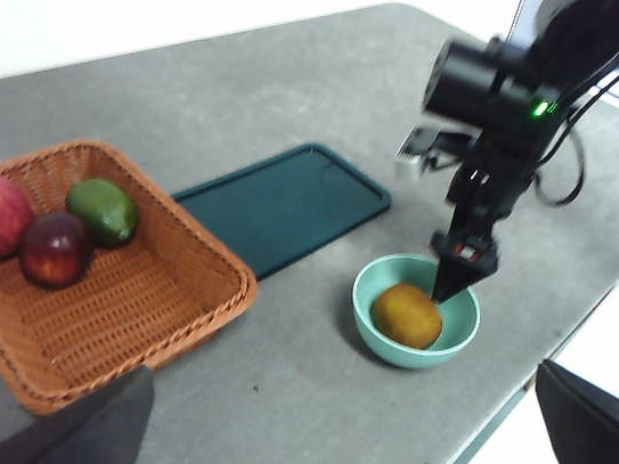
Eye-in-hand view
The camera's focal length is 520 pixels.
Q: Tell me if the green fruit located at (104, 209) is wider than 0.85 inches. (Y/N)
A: Y
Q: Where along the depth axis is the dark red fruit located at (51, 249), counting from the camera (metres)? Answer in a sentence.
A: The camera sees the dark red fruit located at (51, 249) at a depth of 0.450 metres.
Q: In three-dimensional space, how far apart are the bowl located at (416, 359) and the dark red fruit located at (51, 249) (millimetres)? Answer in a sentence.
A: distance from the bowl located at (416, 359) to the dark red fruit located at (51, 249) is roughly 332 millimetres
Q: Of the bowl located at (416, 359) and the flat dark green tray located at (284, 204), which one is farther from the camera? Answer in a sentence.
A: In terms of distance to the camera, between the flat dark green tray located at (284, 204) and the bowl located at (416, 359) the larger belongs to the flat dark green tray.
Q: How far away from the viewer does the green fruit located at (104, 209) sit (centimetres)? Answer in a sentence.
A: From the lens, the green fruit located at (104, 209) is about 49.5 centimetres away.
